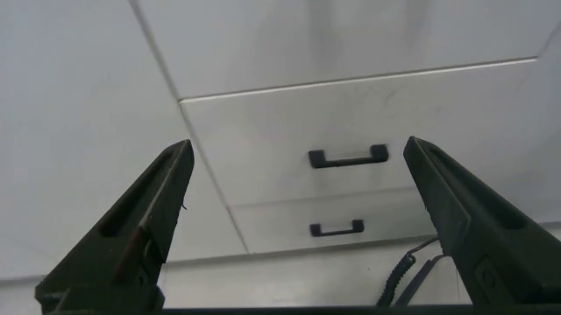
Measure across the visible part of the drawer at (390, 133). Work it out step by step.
True size ≈ 42.7 cm
Edges: (205, 154), (538, 117)
Apparent size = √((538 - 205)² + (154 - 117)²) = 335 px
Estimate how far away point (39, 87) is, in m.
0.257
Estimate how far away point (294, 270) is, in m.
0.686
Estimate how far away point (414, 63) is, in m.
0.271
